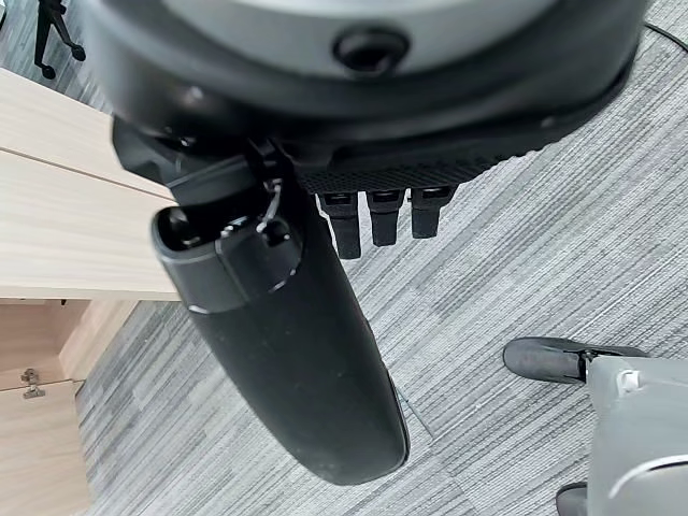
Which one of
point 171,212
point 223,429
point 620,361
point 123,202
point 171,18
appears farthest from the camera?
point 223,429

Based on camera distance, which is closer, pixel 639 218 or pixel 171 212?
pixel 171 212

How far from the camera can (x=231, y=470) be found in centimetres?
83.3

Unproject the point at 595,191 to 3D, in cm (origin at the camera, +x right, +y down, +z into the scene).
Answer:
(39.6, -12.1, 51.3)

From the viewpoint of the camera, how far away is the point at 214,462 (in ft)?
2.840

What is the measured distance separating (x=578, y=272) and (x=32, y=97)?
118.0cm

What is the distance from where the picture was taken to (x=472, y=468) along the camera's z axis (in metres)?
0.568

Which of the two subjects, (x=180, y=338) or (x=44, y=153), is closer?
(x=44, y=153)

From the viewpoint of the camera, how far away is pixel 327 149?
0.055 meters

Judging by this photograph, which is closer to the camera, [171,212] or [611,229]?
[171,212]

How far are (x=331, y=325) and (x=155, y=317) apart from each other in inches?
45.58

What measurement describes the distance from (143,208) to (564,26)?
0.781m

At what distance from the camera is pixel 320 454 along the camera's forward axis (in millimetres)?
80

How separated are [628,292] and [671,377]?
0.235 m

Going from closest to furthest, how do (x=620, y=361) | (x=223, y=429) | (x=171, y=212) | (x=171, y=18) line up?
1. (x=171, y=18)
2. (x=171, y=212)
3. (x=620, y=361)
4. (x=223, y=429)

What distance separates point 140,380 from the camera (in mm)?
1071

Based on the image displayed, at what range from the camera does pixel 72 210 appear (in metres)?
0.530

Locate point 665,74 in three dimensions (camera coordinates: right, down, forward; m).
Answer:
(0.484, -0.292, 0.478)

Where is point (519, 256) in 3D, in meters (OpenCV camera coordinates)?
(0.299, -0.022, 0.553)

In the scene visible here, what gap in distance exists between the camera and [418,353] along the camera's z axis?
0.622m

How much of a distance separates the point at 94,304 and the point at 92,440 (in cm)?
47.0

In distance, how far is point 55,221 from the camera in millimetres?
484

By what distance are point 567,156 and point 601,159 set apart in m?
0.047
